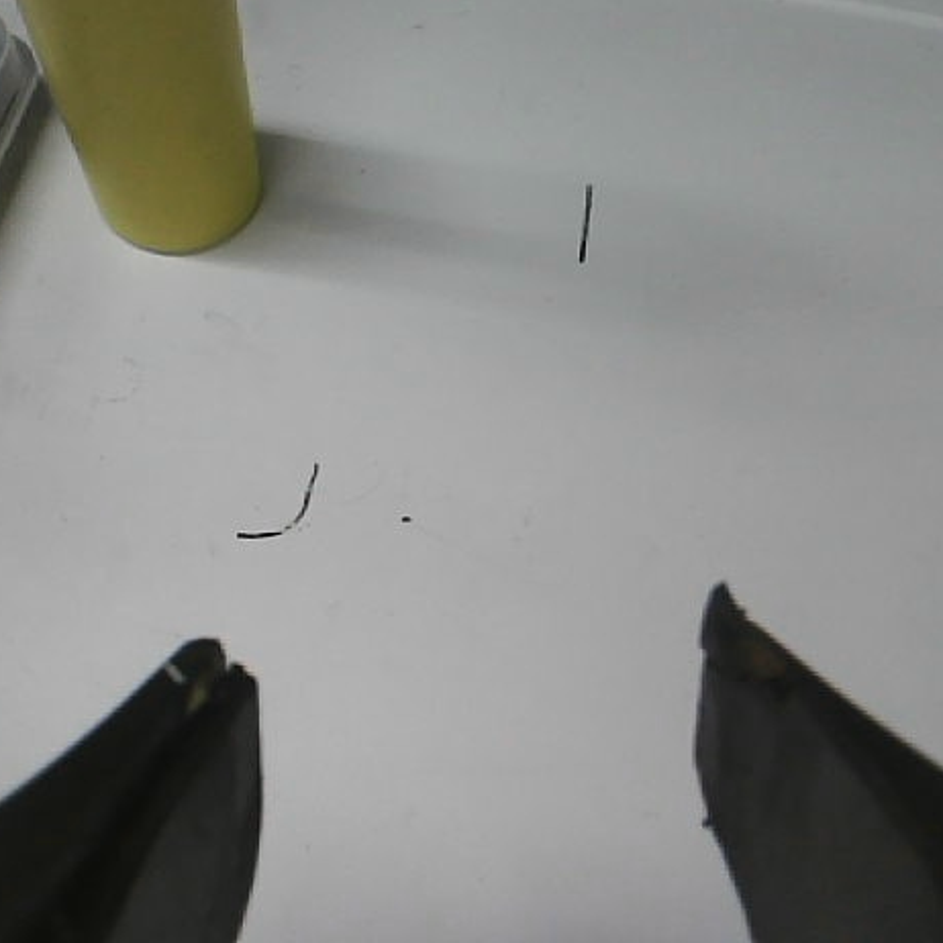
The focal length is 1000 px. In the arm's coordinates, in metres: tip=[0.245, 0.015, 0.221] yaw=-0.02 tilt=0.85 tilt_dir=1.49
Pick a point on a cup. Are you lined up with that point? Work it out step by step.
Cup: at (135, 39)
Spot straight below the gripper: (432, 864)
Error right in the picture ≈ -0.086 m
Error up in the picture ≈ 0.207 m
Picture right, in the arm's axes = (cos(yaw), sin(yaw)) = (cos(-0.02), sin(-0.02)) = (1.000, -0.020)
Picture up, in the arm's axes = (-sin(yaw), cos(yaw)) = (0.020, 1.000)
Move = error right × picture right + error up × picture up = -0.086 × (1.000, -0.020) + 0.207 × (0.020, 1.000) = (-0.082, 0.209) m
New position = tip + move = (0.245, 0.015) + (-0.082, 0.209) = (0.163, 0.224) m
Length of the move = √((-0.082)² + 0.209²) = 0.225 m
Lined up (within 0.02 m)? 0.225 ≥ 0.02, so no
